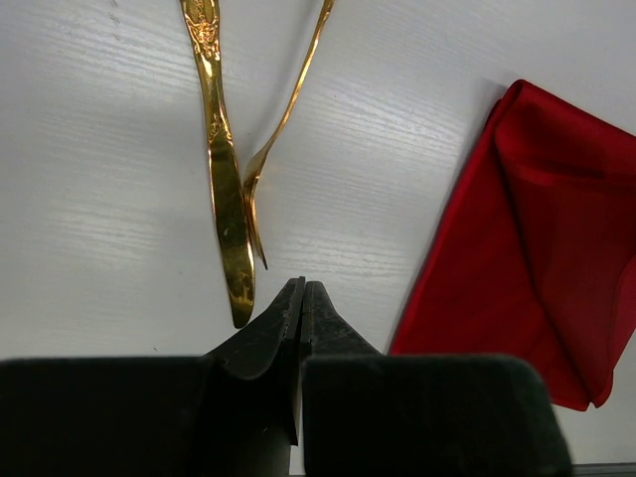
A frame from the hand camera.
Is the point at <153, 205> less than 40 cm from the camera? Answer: yes
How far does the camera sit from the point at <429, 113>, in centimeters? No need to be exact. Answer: 25
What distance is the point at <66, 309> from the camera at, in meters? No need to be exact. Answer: 0.22
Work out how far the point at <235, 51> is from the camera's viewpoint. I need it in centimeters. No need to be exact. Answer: 20
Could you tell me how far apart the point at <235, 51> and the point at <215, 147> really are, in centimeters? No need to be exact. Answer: 5
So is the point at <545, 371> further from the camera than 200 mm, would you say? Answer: yes
